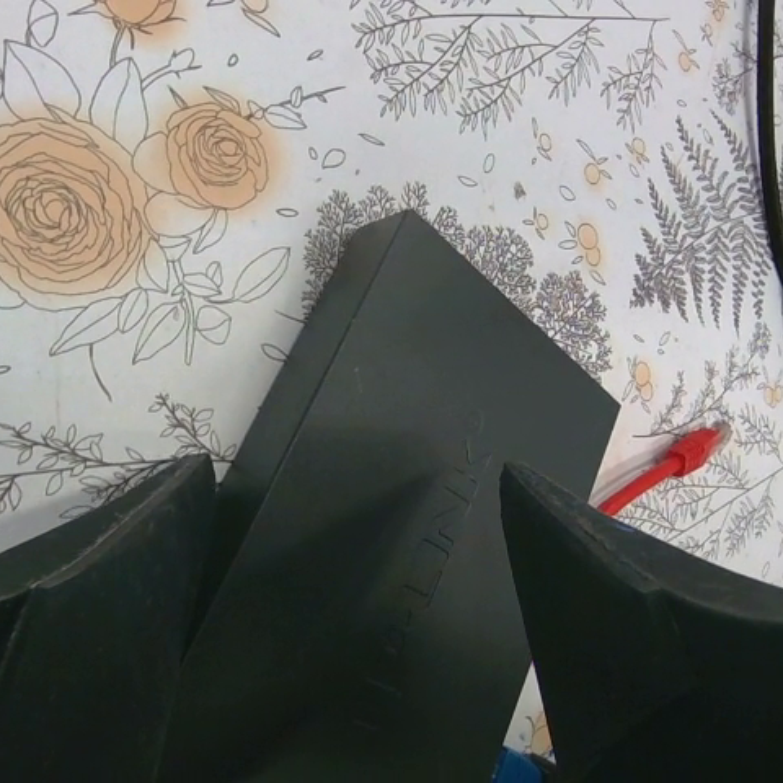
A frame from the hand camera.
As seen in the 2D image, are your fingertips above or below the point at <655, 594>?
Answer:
Above
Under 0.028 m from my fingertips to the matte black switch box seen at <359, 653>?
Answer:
No
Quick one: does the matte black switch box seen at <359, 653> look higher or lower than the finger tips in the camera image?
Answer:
Lower
